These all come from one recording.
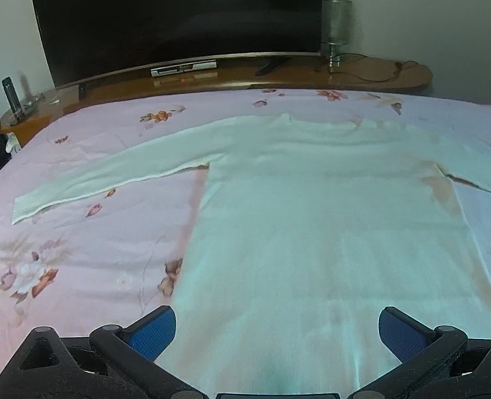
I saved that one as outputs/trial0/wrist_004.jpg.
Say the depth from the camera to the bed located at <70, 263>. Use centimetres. 35.1cm
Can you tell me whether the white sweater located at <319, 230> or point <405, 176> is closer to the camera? the white sweater located at <319, 230>
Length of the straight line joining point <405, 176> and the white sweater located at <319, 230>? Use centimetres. 18.0cm
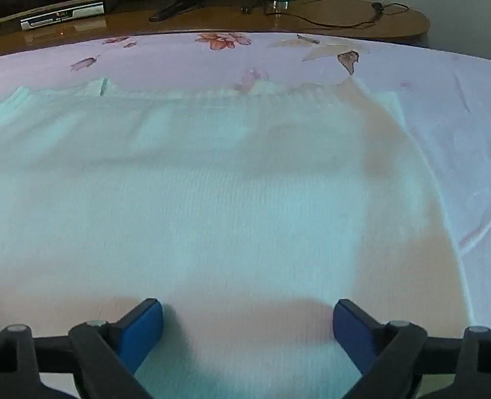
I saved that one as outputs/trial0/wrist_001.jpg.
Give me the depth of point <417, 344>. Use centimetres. 7.9cm
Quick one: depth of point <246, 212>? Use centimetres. 19.8cm
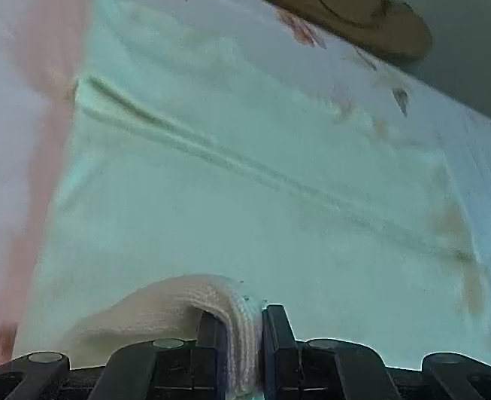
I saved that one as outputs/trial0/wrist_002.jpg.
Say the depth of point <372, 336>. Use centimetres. 36.0cm
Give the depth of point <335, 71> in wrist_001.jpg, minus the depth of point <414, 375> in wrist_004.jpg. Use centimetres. 28.7cm
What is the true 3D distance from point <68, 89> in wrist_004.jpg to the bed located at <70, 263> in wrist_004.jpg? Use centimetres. 129.4cm
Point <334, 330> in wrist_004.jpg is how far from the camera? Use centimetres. 25.7cm
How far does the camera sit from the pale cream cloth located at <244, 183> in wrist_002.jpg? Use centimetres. 39.7cm
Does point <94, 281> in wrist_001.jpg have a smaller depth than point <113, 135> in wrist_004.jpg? yep
